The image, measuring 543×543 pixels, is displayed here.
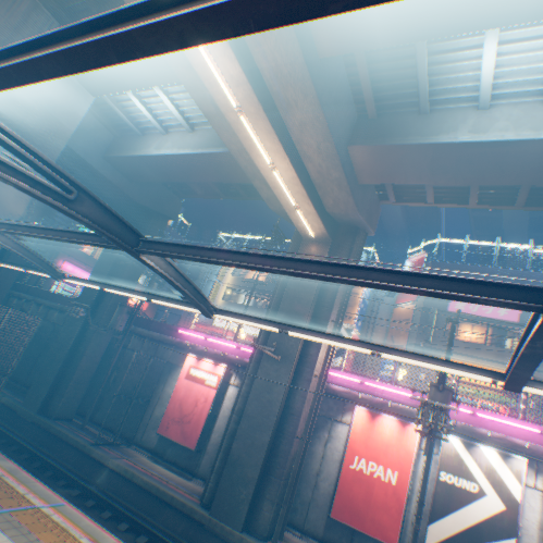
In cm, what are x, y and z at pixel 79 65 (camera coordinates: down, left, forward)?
(-161, 150, 290)

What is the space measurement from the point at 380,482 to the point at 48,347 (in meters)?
24.3

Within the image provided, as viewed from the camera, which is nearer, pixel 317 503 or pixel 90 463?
pixel 317 503

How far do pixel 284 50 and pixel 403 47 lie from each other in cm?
388

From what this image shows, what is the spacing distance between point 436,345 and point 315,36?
876 inches

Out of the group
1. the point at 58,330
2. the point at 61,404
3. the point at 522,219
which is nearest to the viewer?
the point at 61,404

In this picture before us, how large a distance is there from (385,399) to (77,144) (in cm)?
1944

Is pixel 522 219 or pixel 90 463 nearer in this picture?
pixel 90 463

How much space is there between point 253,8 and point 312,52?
8885 mm

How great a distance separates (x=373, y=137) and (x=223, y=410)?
14467 millimetres

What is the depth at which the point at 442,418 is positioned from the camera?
31.0 feet

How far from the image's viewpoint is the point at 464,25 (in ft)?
26.4

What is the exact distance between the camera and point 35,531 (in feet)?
28.3

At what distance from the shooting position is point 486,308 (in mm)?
24469

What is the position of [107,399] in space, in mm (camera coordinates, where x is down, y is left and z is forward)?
(7924, 10019, 21360)

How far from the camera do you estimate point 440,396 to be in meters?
11.8

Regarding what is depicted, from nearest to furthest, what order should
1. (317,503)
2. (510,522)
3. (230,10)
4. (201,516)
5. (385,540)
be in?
1. (230,10)
2. (510,522)
3. (385,540)
4. (201,516)
5. (317,503)

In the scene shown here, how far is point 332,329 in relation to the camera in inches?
604

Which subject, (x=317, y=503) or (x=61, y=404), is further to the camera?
(x=61, y=404)

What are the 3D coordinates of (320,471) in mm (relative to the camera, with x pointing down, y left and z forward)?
(8751, -2155, 14643)

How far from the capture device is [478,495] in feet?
38.1

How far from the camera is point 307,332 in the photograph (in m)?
8.35

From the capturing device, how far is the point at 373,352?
24.4 ft
